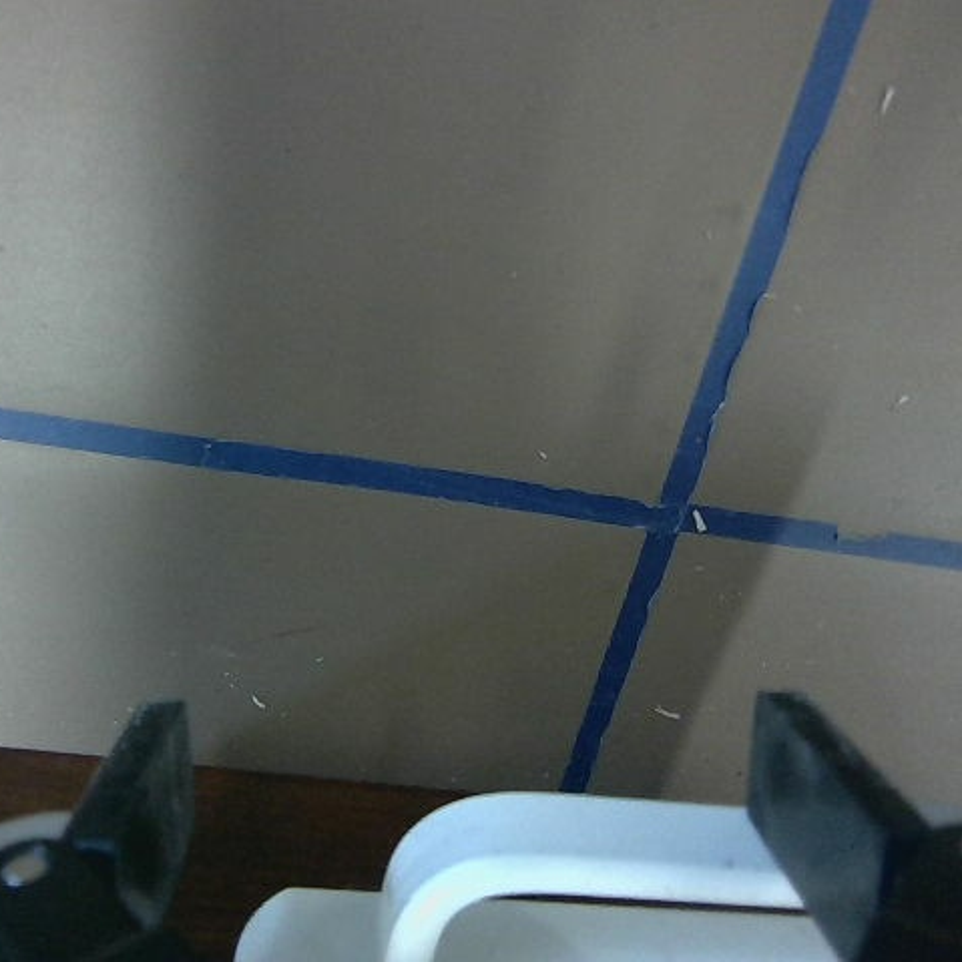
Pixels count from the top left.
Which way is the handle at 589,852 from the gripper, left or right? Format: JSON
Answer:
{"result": "right"}
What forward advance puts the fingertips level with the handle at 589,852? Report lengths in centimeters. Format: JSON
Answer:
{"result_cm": 0.7}
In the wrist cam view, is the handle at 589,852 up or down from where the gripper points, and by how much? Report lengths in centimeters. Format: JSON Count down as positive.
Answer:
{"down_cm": 3.2}
